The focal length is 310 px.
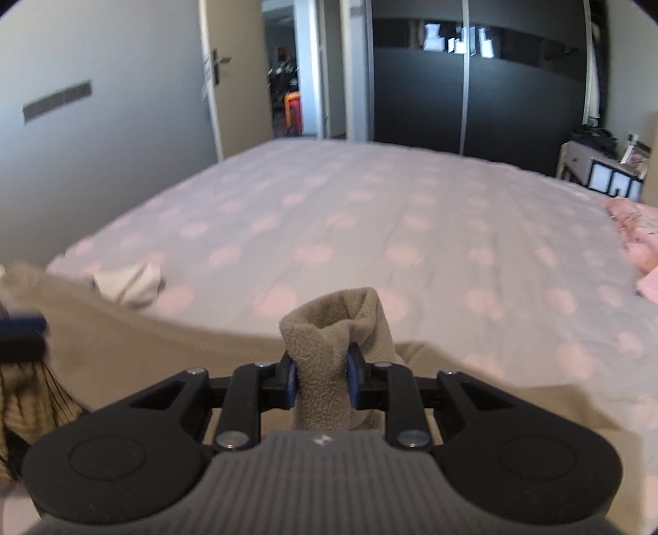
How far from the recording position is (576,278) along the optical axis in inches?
19.57

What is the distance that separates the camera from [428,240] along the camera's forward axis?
2.047ft

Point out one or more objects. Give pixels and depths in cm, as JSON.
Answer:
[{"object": "garment", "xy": [335, 350], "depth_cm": 12.2}, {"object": "bed", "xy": [370, 214], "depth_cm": 72.3}]

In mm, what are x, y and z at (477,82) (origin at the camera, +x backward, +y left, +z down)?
(-1552, -992, -1288)

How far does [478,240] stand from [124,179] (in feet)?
5.695

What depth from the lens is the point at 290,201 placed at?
0.810 m

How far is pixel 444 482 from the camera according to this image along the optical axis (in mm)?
43

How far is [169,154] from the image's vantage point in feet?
5.257

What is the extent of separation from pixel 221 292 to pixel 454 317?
0.386m

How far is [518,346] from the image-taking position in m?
0.387

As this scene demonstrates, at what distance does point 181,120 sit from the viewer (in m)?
1.574

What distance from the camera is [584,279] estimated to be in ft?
1.616

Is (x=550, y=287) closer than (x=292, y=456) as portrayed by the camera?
No

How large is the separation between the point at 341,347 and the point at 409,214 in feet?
2.140

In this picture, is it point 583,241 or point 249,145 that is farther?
point 249,145

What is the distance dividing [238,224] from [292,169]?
410 mm

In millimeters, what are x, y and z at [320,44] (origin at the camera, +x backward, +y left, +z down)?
(-2696, 68, -2591)

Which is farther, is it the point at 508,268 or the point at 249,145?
the point at 249,145
